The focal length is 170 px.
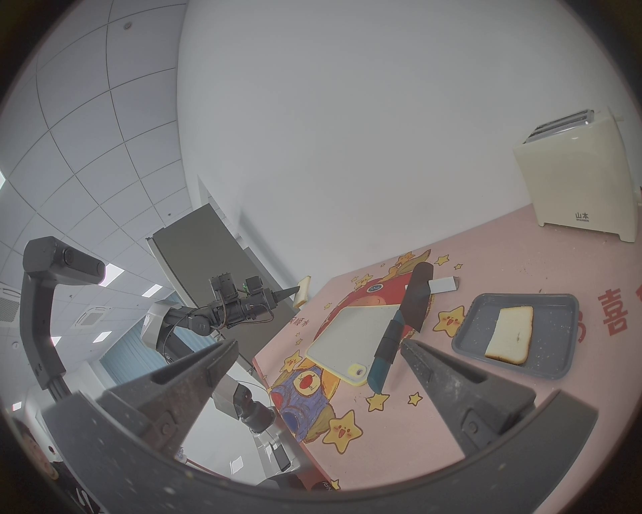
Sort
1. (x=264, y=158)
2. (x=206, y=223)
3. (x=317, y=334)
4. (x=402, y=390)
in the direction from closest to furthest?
(x=402, y=390) < (x=317, y=334) < (x=264, y=158) < (x=206, y=223)

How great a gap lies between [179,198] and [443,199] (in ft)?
10.100

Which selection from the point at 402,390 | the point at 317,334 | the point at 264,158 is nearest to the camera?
the point at 402,390

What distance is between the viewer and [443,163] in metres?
0.341

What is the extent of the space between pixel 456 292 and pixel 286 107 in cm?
77.3

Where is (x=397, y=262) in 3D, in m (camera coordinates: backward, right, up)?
(-0.557, 0.259, -0.016)

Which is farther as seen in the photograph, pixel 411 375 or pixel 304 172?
pixel 304 172

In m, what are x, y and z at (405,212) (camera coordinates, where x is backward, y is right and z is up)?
(-0.492, 0.258, 0.139)

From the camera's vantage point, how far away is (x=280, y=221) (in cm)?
100.0

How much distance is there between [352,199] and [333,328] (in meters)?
0.435

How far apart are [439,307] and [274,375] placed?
474mm

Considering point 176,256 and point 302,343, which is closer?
point 302,343

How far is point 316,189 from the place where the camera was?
674 millimetres

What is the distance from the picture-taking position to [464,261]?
31.3 centimetres

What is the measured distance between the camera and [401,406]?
0.171 m

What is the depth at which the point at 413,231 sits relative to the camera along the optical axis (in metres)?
0.509

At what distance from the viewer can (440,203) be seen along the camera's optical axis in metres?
0.403

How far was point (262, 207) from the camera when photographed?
3.453 feet

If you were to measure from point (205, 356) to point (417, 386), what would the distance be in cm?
25.1

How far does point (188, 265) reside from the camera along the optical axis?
891 millimetres

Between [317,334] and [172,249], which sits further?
[172,249]

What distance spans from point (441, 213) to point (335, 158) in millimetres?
374

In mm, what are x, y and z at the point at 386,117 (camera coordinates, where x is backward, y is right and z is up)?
(-360, 171, 365)
